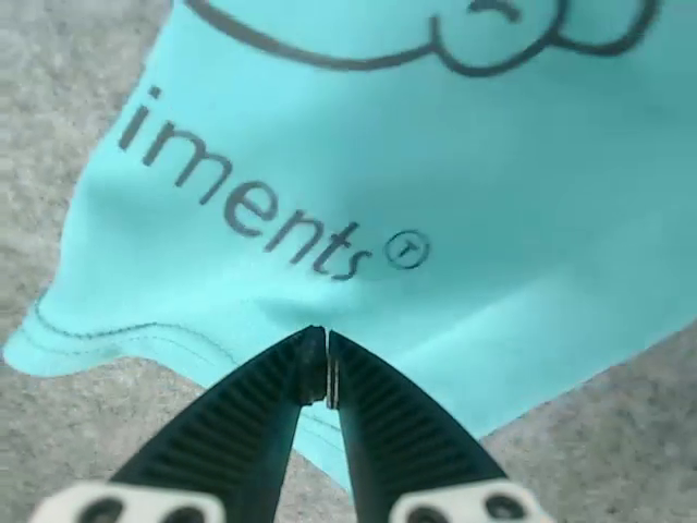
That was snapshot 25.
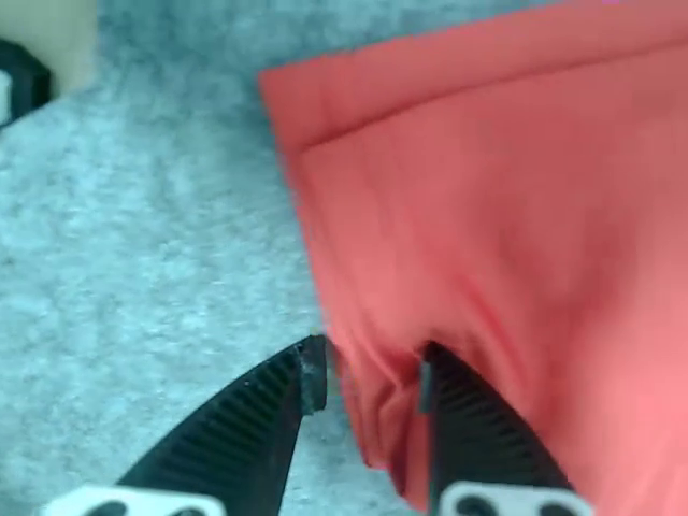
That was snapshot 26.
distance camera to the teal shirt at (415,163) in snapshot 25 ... 13.4cm
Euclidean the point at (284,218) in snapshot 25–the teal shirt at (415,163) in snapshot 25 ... 3.9cm
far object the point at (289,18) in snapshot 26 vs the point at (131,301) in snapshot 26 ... the point at (131,301) in snapshot 26
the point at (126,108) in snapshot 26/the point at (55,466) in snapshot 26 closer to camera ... the point at (126,108) in snapshot 26
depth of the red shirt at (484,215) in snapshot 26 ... 10.2cm
